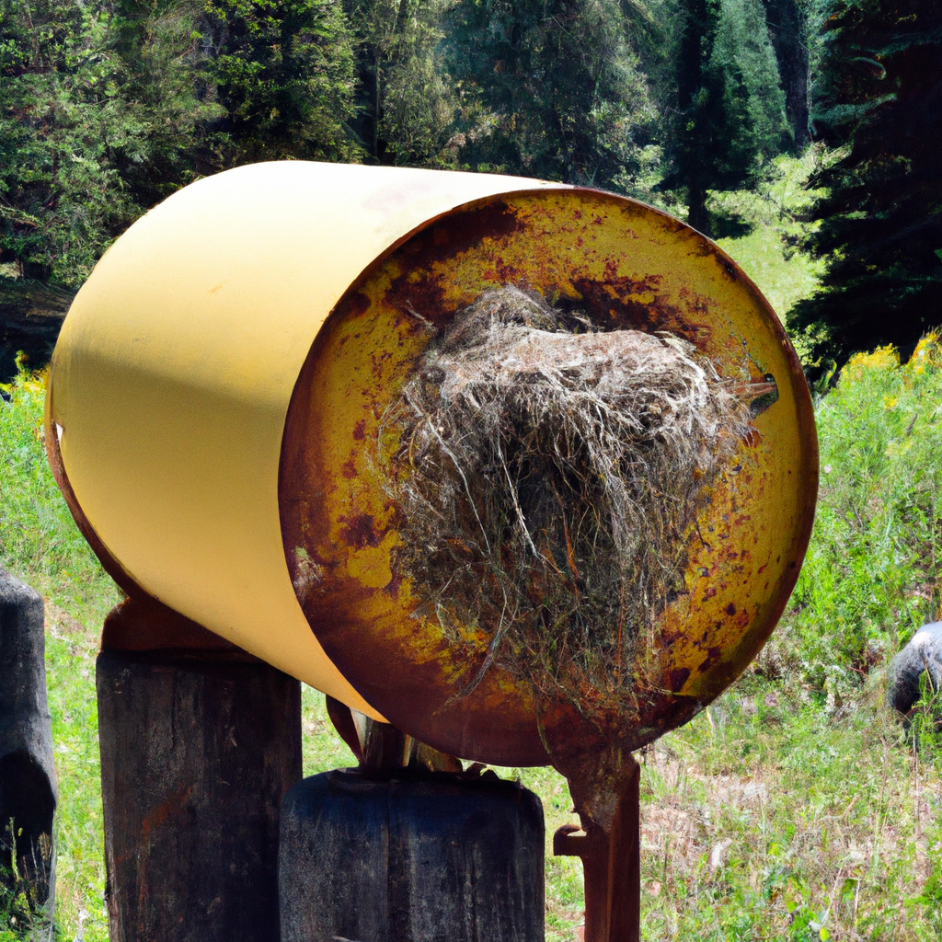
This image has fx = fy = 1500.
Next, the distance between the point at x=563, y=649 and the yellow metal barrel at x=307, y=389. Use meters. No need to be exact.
It's about 0.36 m.
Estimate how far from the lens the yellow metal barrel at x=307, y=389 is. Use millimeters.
Around 1461 mm.
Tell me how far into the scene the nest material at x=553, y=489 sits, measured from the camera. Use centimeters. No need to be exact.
About 142 cm from the camera.
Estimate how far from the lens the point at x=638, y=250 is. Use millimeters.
About 1601 mm from the camera.
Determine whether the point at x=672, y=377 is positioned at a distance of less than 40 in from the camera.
No
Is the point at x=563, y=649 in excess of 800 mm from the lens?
Yes
